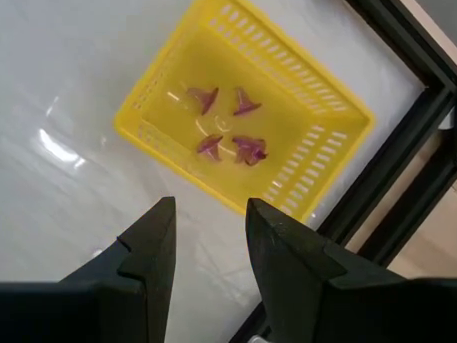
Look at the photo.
How far off is the yellow tray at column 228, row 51 from whoever took this picture? Roughly is fine.
25 centimetres
Tell me the horizontal and vertical moves to align the end effector with the yellow tray. Roughly is fine.
2 centimetres to the right, then 5 centimetres up
